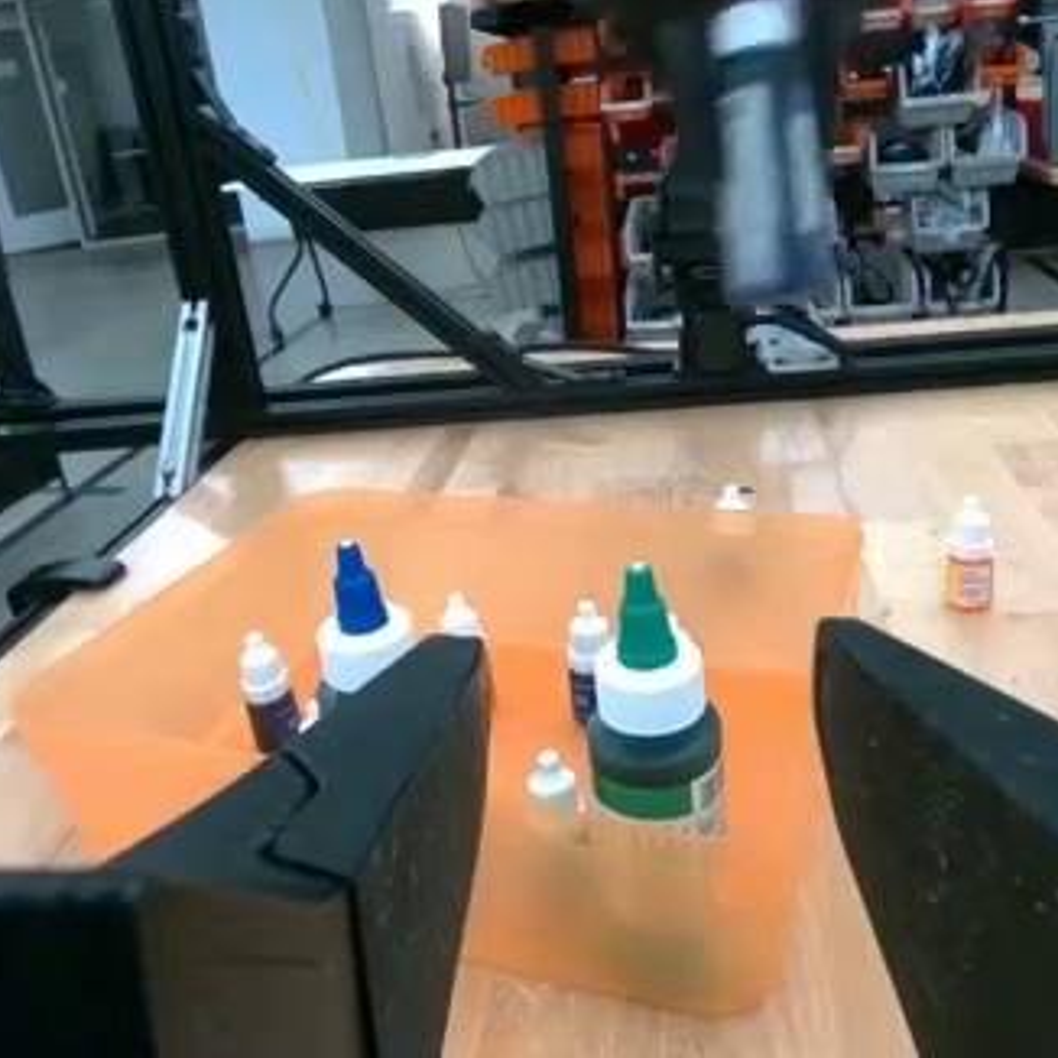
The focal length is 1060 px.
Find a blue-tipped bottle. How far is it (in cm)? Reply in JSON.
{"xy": [365, 634], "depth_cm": 29.6}
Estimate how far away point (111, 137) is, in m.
3.905
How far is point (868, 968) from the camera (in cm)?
28.7
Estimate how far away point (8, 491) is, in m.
2.804
